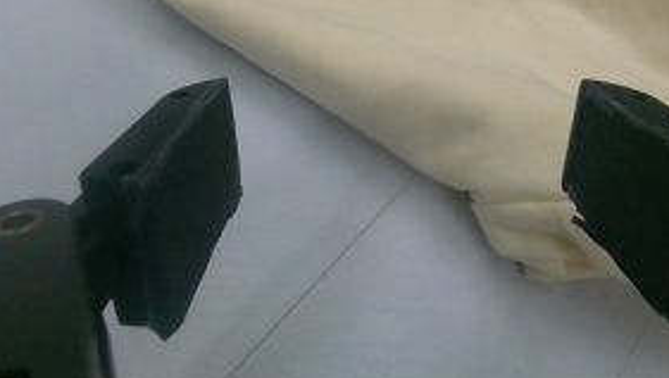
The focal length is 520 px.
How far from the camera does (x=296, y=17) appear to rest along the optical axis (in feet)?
0.58

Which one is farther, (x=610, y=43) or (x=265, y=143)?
(x=610, y=43)

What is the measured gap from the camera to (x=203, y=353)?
15.1 centimetres

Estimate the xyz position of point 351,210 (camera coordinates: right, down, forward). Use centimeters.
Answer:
(0.6, 0.7, 17.5)

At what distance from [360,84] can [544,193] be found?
69 millimetres

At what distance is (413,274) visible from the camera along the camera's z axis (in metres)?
0.17

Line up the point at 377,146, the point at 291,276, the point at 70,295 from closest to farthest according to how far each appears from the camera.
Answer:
the point at 70,295, the point at 291,276, the point at 377,146

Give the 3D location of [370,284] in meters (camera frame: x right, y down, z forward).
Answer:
(0.012, 0.030, 0.165)

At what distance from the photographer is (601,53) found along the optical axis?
0.20m

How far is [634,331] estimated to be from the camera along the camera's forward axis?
0.560ft

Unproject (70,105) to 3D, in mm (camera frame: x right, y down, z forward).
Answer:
(-87, -28, 176)

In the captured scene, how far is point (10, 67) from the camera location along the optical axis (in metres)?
0.18

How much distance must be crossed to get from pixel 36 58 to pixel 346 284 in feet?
0.43

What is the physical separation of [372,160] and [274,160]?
1.35 inches

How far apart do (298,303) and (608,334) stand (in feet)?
0.34

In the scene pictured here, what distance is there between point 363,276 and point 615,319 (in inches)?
3.46

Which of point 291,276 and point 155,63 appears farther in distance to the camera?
point 155,63

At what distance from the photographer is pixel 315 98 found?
7.19 inches

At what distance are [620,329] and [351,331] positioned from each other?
0.302 feet

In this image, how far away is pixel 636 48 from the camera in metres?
0.20

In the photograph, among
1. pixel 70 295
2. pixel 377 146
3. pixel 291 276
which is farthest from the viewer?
pixel 377 146

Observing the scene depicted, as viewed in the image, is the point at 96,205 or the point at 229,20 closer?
the point at 96,205

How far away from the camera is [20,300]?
6.4 centimetres
